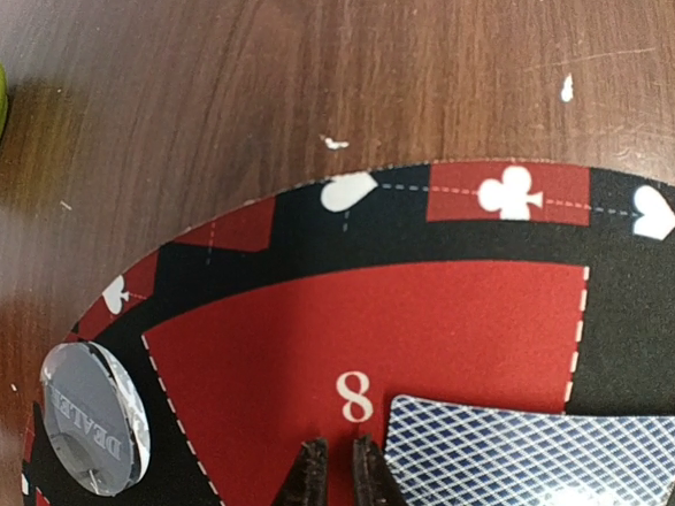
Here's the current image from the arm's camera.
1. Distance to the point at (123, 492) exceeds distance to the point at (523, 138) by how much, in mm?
26 mm
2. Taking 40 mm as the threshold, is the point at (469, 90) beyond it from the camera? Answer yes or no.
yes
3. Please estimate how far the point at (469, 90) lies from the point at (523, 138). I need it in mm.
20 mm
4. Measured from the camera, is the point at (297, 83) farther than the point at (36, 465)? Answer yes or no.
no
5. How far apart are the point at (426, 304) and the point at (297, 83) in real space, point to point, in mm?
76 mm
